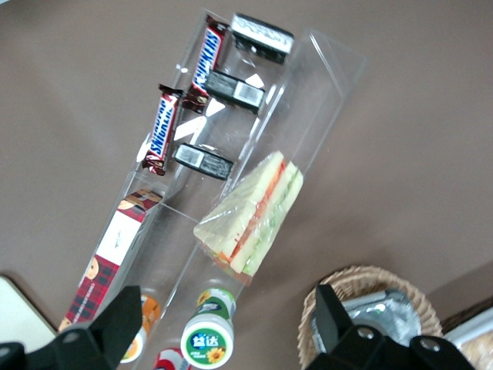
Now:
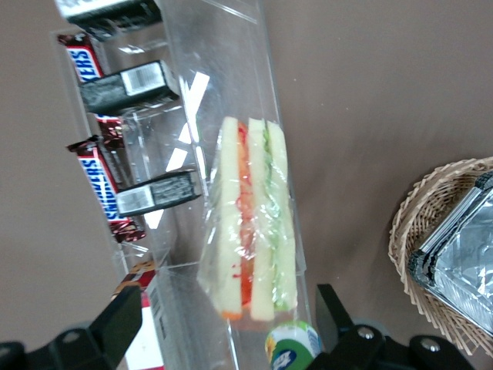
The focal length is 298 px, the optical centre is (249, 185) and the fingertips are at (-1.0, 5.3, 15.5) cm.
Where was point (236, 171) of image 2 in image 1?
[266, 186]
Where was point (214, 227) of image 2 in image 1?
[235, 208]
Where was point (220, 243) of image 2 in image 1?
[237, 219]
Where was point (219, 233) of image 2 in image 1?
[238, 213]
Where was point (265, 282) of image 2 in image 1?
[246, 253]
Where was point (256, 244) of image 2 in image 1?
[253, 232]
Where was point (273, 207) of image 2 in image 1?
[272, 220]
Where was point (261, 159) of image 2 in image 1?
[282, 190]
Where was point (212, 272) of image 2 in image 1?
[223, 230]
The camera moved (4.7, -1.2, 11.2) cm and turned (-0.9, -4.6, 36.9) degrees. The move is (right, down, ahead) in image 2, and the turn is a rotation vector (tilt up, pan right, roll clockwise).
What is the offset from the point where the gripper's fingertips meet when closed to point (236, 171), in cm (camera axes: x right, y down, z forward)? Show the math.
In image 1: (266, 186)
Lens distortion: small
Corrected for the turn = (266, 186) rotated by (0.9, 4.6, -36.9) degrees = (284, 164)
Shift in x = 284 - 236 = 48 px
Pixels from centre = 284 - 249 = 35 px
Depth = (focal length * move right - pixels from centre * move ahead) / shift = (298 * 4.7 - 35 * 11.2) / 48 = (1400.6 - 392) / 48 = 1008.6 / 48 = 21.0 cm
Right of the camera = (x - centre x) * depth / focal length = (236 - 249) * 21.0 / 298 = -0.9 cm
Down from the camera = (y - centre y) * depth / focal length = (171 - 185) * 21.0 / 298 = -1.0 cm
Offset = (right, down, depth) - fingertips = (-0.9, -1.0, 21.0) - (-1.0, 5.3, 15.5) = (0.1, -6.3, 5.5) cm
Between the fingers? no
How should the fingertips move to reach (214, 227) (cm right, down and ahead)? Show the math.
In image 1: (235, 208)
Lens distortion: small
Corrected for the turn = (235, 208) rotated by (0.9, 4.6, -36.9) degrees = (272, 200)
Shift in x = 272 - 214 = 58 px
Pixels from centre = 272 - 249 = 23 px
Depth = (focal length * move right - pixels from centre * move ahead) / shift = (298 * 4.7 - 23 * 11.2) / 58 = (1400.6 - 257.6) / 58 = 1143 / 58 = 19.7 cm
Right of the camera = (x - centre x) * depth / focal length = (214 - 249) * 19.7 / 298 = -2.3 cm
Down from the camera = (y - centre y) * depth / focal length = (227 - 185) * 19.7 / 298 = 2.8 cm
Offset = (right, down, depth) - fingertips = (-2.3, 2.8, 19.7) - (-1.0, 5.3, 15.5) = (-1.3, -2.5, 4.2) cm
Between the fingers? no
